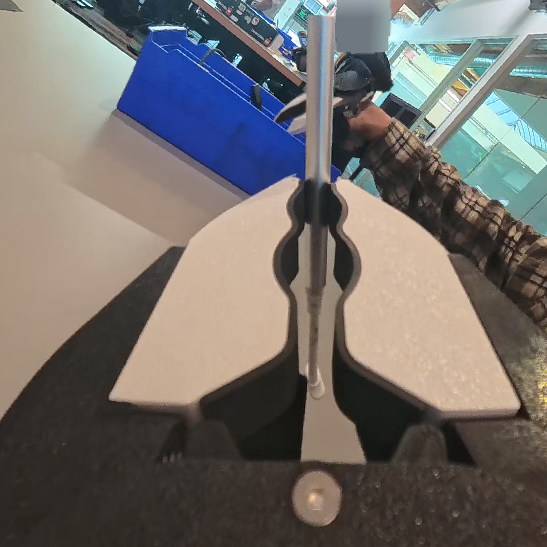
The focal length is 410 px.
the slim silver hub @ column 319, row 95 or point column 199, row 349 in front: point column 199, row 349
depth separation point column 256, row 311 to the blue bin @ column 202, row 116 (cm): 40.8
point column 534, row 165 vs point column 459, row 394 farther: point column 534, row 165
point column 500, row 316 depth from viewpoint (cm): 7.7
